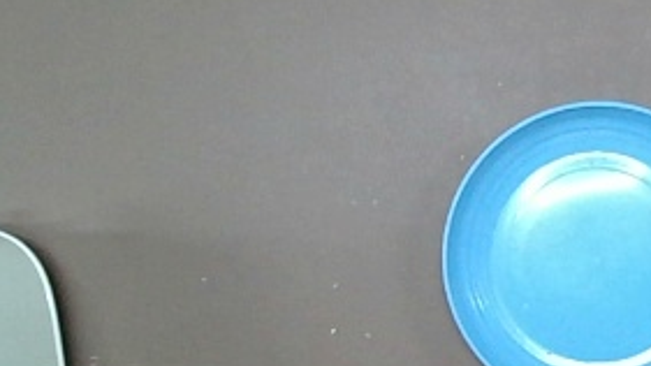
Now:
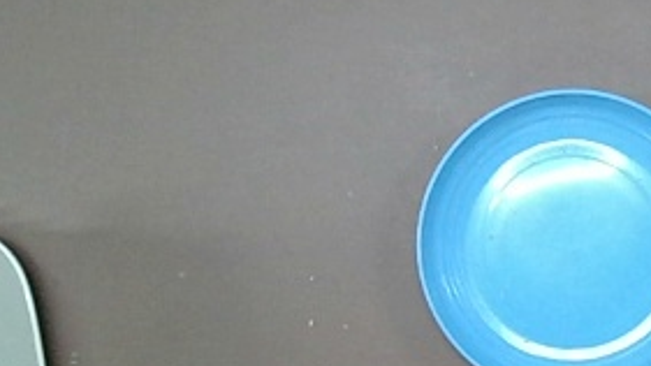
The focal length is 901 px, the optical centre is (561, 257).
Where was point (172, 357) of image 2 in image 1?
[193, 363]
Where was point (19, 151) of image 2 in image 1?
[44, 152]
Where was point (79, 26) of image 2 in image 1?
[107, 28]
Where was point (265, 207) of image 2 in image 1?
[290, 213]
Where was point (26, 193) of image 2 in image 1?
[50, 194]
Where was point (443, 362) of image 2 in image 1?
out of view
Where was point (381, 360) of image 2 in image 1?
out of view
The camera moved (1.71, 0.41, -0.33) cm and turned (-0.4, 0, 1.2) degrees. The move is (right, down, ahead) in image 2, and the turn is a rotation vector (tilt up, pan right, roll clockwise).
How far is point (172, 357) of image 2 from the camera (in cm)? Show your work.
In image 1: (193, 363)
Lens distortion: small
With the camera's turn undone = (193, 363) rotated by (0.4, 0, -1.2) degrees = (196, 364)
Parallax in x = 196 − 172 = 24 px
Pixels from centre = 196 − 561 = -365 px
Depth = (focal length × move right − pixels from centre × move ahead) ÷ parallax = (901 × 1.71 − (-365) × (-0.33)) ÷ 24 = (1540.71 − 120.45) ÷ 24 = 1420.26 ÷ 24 = 59.2 cm
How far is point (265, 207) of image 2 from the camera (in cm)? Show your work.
In image 1: (290, 213)
Lens distortion: small
With the camera's turn undone = (290, 213) rotated by (0.4, 0, -1.2) degrees = (289, 212)
Parallax in x = 289 − 265 = 24 px
Pixels from centre = 289 − 561 = -272 px
Depth = (focal length × move right − pixels from centre × move ahead) ÷ parallax = (901 × 1.71 − (-272) × (-0.33)) ÷ 24 = (1540.71 − 89.76) ÷ 24 = 1450.95 ÷ 24 = 60.5 cm
